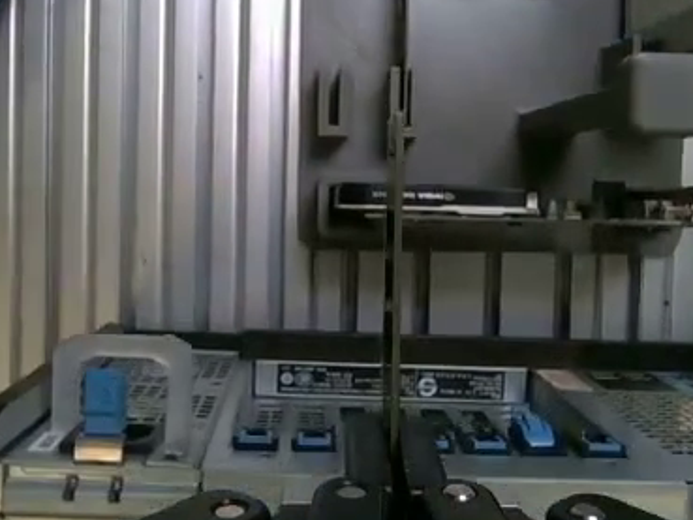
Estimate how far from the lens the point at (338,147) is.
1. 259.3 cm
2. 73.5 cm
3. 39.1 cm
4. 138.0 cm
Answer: 3
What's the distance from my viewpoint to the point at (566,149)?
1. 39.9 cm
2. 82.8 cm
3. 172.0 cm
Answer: 1
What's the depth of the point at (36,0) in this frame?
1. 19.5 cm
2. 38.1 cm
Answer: 2
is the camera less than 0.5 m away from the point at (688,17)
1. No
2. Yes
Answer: 2
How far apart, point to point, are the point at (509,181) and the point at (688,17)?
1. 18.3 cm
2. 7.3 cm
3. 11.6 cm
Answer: 3
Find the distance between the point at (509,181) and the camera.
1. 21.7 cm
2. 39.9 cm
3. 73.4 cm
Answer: 2
